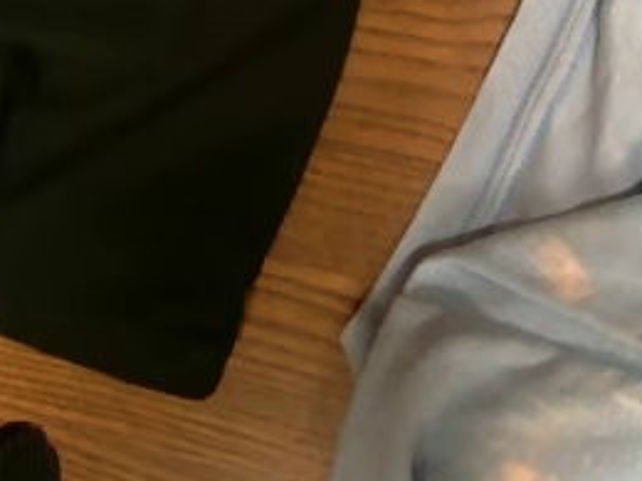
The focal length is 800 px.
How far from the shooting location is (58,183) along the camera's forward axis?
0.25m

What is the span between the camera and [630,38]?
21.4cm

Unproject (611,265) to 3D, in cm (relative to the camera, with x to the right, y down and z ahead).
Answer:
(7.7, 0.7, 20.6)

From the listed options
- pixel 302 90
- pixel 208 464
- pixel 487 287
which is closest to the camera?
pixel 487 287

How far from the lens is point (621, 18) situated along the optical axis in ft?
0.70

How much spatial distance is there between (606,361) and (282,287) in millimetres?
101

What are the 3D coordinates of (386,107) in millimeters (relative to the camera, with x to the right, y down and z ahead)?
(20, -40, 240)

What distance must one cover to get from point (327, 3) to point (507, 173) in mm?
73

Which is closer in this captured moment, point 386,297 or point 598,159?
point 598,159

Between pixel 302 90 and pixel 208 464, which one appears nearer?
pixel 302 90

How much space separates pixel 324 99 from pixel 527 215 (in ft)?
0.23

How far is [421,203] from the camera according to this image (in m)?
0.24

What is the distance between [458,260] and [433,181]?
0.094 ft

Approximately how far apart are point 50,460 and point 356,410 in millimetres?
147

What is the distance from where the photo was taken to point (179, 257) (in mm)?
254

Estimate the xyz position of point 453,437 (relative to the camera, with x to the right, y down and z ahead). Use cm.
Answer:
(3.6, 5.3, 21.7)

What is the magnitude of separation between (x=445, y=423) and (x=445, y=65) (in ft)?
0.34

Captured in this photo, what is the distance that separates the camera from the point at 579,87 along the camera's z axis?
0.22m

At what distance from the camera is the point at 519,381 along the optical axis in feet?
0.70

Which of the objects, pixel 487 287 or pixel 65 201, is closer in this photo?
pixel 487 287

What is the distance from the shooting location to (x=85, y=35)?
0.806 feet

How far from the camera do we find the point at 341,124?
0.24m

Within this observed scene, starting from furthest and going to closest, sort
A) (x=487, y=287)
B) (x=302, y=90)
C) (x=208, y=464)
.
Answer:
(x=208, y=464)
(x=302, y=90)
(x=487, y=287)
